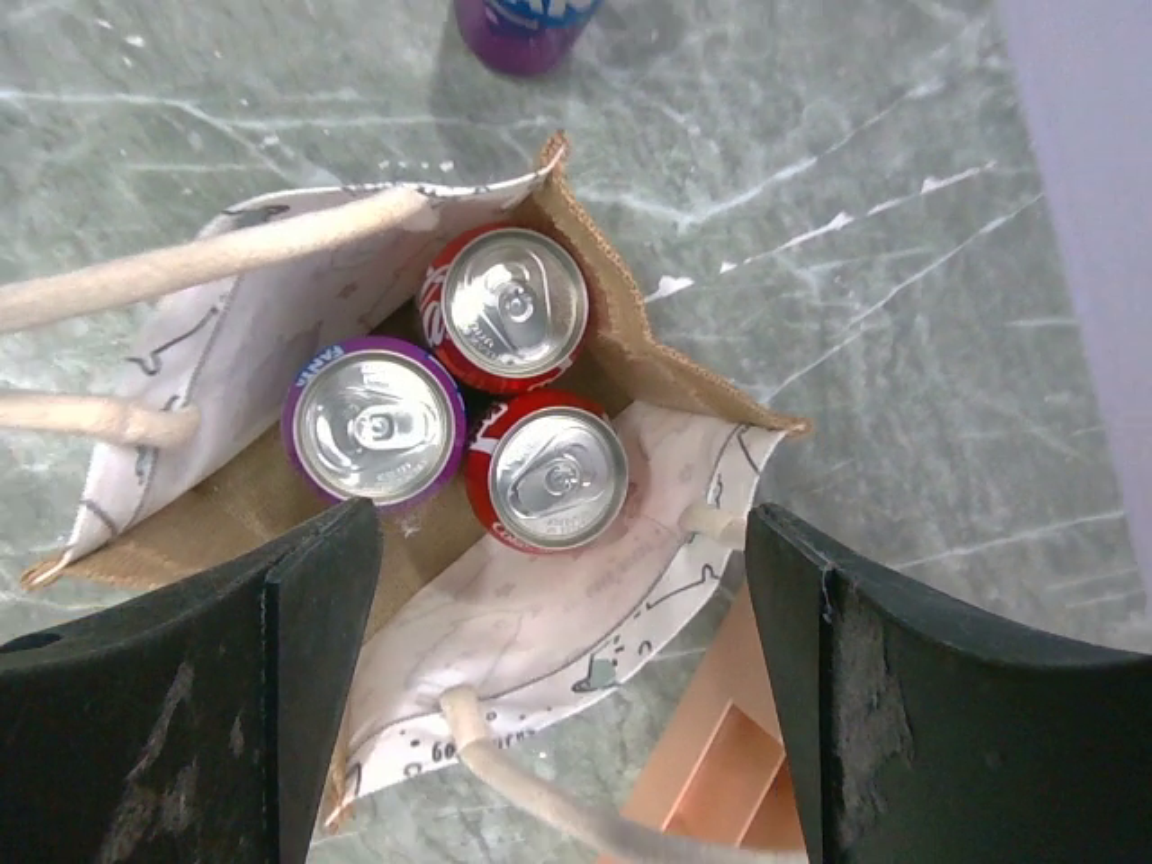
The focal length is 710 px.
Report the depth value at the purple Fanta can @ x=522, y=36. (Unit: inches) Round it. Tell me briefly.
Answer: The distance from the camera to the purple Fanta can @ x=522, y=36 is 13 in.
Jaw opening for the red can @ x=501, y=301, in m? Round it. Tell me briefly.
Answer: The physical width of the red can @ x=501, y=301 comes out to 0.06 m.
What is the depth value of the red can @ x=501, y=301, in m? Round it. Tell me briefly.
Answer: The red can @ x=501, y=301 sits 0.25 m from the camera.
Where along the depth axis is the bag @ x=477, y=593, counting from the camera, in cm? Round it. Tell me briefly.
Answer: The bag @ x=477, y=593 lies at roughly 33 cm from the camera.
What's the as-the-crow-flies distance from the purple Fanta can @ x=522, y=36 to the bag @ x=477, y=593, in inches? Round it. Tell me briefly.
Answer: As the crow flies, the purple Fanta can @ x=522, y=36 to the bag @ x=477, y=593 is 10 in.
